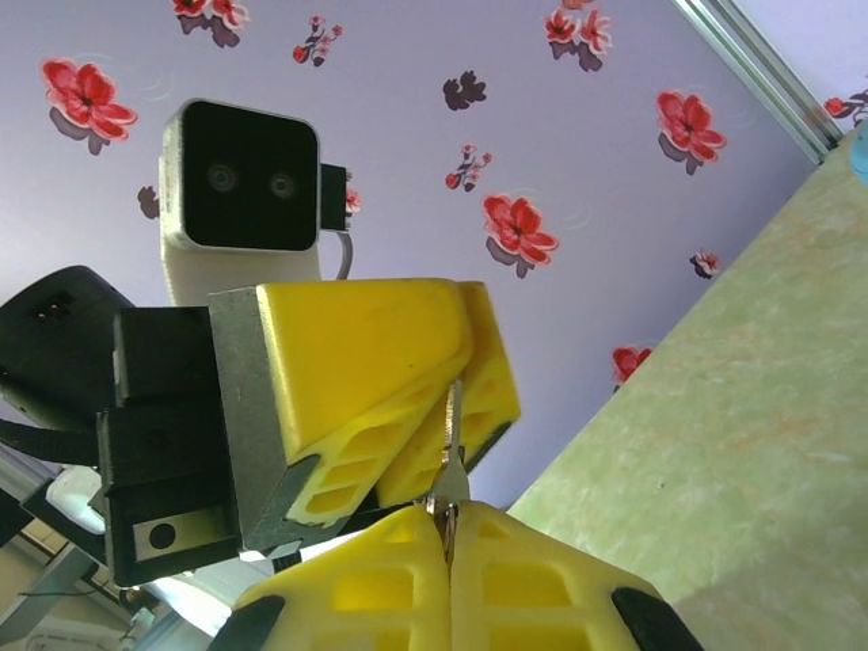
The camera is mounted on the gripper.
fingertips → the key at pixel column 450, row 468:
1.1 cm
